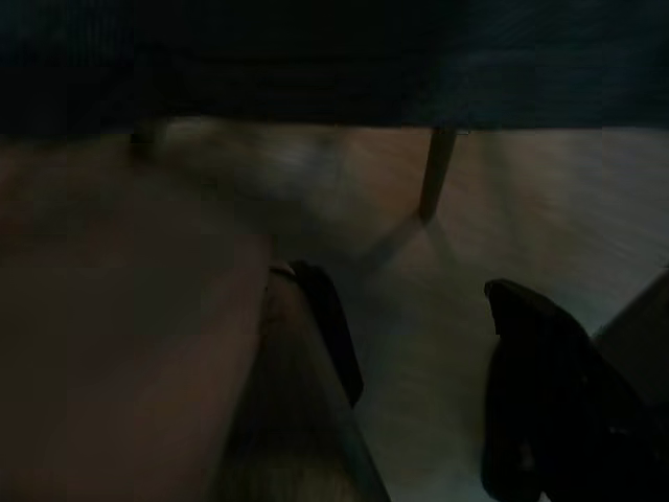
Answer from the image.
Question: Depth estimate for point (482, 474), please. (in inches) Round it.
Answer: Looks like 17 inches.

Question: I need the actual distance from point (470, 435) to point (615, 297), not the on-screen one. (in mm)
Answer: Estimated: 231 millimeters.

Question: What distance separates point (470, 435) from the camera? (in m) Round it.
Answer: 0.44 meters from the camera.

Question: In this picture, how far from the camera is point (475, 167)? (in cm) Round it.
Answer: Estimated at 48 centimeters.

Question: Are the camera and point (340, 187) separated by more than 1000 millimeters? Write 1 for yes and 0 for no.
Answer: 0

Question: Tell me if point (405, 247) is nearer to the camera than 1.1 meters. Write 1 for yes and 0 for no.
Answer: 1

